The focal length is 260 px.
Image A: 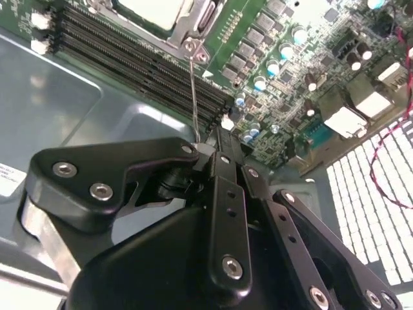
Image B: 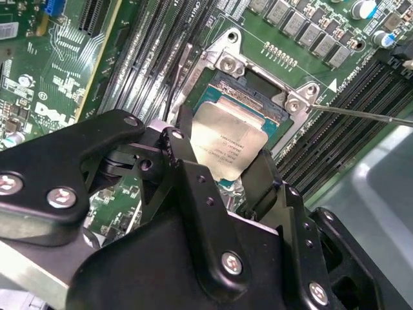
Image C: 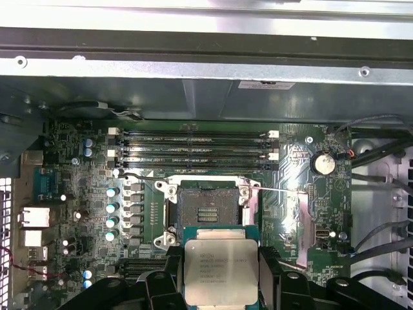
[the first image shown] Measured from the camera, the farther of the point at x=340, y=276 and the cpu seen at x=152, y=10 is the cpu seen at x=152, y=10.
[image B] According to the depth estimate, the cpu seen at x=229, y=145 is 14.6 cm from the camera.
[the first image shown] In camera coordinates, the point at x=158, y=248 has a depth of 6.7 cm.
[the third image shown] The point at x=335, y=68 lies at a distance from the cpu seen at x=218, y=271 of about 11.7 cm.
